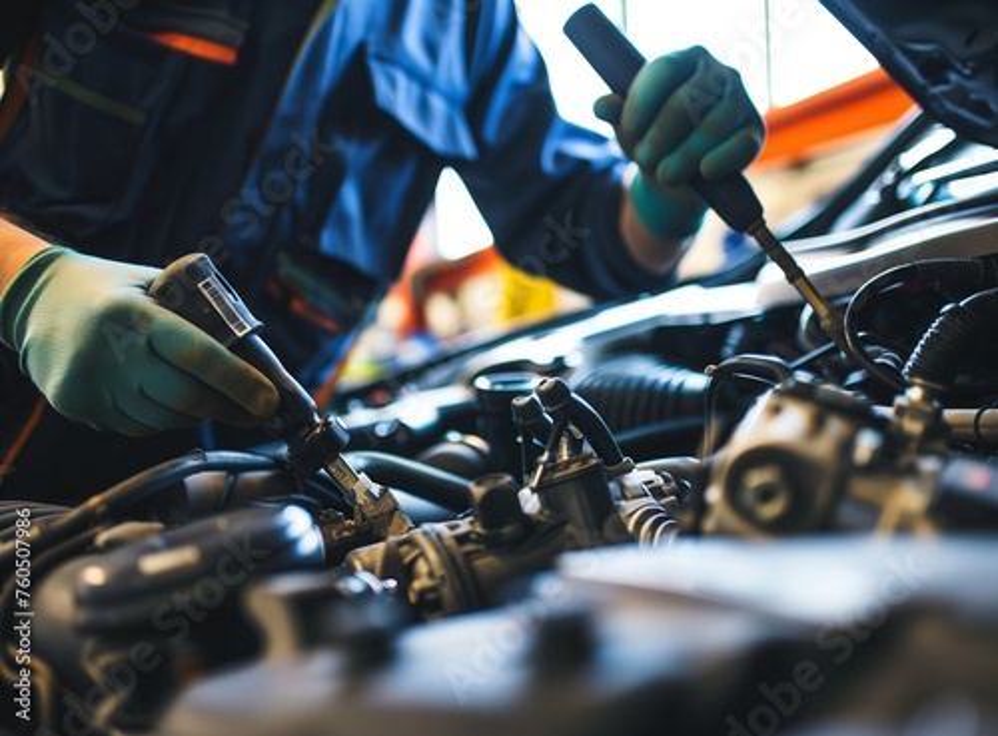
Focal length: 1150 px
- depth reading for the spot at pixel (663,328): 102 centimeters.
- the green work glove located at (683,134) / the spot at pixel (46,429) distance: 62 centimeters.
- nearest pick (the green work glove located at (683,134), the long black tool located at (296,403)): The long black tool.
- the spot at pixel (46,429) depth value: 103 centimeters.
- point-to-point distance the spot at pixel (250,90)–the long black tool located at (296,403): 51 centimeters.
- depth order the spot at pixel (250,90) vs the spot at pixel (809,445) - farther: The spot at pixel (250,90).
